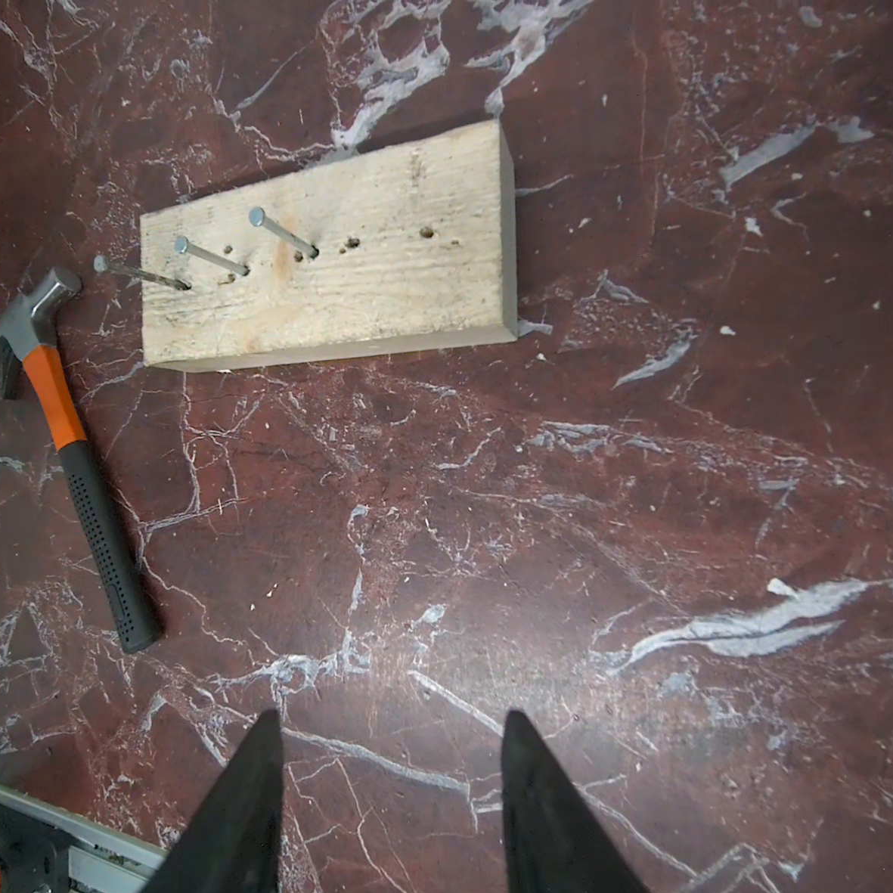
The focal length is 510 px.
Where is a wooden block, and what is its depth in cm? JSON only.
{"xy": [408, 291], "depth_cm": 22.6}
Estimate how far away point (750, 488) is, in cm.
21.2
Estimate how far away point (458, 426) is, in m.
0.26
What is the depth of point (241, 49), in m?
0.31
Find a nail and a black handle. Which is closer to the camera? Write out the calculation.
Nail: pixel (186, 247), depth ≈ 24.9 cm
Black handle: pixel (136, 621), depth ≈ 32.9 cm
Compare the depths: 24.9 < 32.9
Answer: nail
